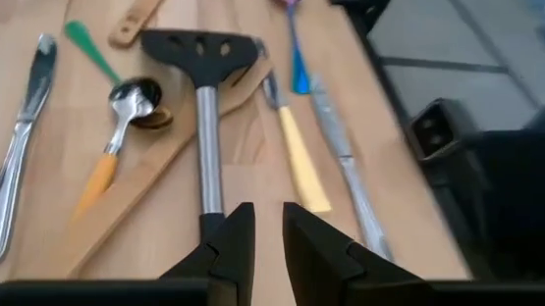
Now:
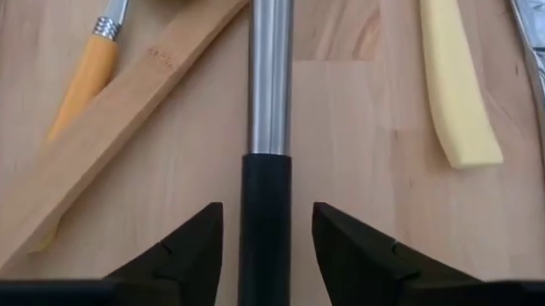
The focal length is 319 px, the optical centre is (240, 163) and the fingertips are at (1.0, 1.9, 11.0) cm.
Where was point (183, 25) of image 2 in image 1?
[158, 148]
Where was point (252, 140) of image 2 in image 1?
[203, 207]
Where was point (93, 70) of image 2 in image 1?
[103, 175]
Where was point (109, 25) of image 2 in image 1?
[113, 148]
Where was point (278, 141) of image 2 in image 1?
[218, 206]
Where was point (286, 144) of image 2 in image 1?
[222, 208]
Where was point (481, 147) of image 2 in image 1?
[320, 203]
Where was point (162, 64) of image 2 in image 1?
[149, 169]
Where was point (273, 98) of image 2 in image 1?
[213, 185]
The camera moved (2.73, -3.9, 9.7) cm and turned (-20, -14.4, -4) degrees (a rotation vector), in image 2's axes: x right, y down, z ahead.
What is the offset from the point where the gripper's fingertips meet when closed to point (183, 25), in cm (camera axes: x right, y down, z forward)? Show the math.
Same point in image 1: (158, 148)
Lens distortion: small
With the camera's turn undone = (158, 148) rotated by (20, 14.4, 4) degrees = (243, 28)
Parallax in x = 243 - 183 = 60 px
Pixels from centre = 243 - 240 = 3 px
Depth = (focal length · move right - pixels from centre · move ahead) / parallax = (319 · 2.73 - 3 · 9.7) / 60 = (870.87 - 29.1) / 60 = 841.77 / 60 = 14.0 cm
Right of the camera = (x - centre x) · depth / focal length = (183 - 240) · 14.0 / 319 = -2.5 cm
Down from the camera = (y - centre y) · depth / focal length = (25 - 163) · 14.0 / 319 = -6.1 cm
From the fingertips = (right, down, depth) - fingertips = (-2.5, -6.1, 14.0) - (1.0, 1.9, 11.0) = (-3.5, -8.0, 3.0) cm
If I closed now, would that point be between the fingertips? no
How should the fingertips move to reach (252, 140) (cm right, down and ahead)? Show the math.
Same point in image 1: (203, 207)
Lens distortion: small
With the camera's turn undone = (203, 207) rotated by (20, 14.4, 4) degrees = (285, 94)
Parallax in y = 94 - 140 = -46 px
Pixels from centre = 94 - 163 = -69 px
Depth = (focal length · move down - pixels from centre · move ahead) / parallax = (319 · (-3.9) - (-69) · 9.7) / (-46) = (-1244.1 - (-669.3)) / (-46) = -574.8 / (-46) = 12.5 cm
Right of the camera = (x - centre x) · depth / focal length = (252 - 240) · 12.5 / 319 = 0.5 cm
Down from the camera = (y - centre y) · depth / focal length = (140 - 163) · 12.5 / 319 = -0.9 cm
From the fingertips = (right, down, depth) - fingertips = (0.5, -0.9, 12.5) - (1.0, 1.9, 11.0) = (-0.5, -2.8, 1.5) cm
If I closed now, would that point be between the fingertips? no
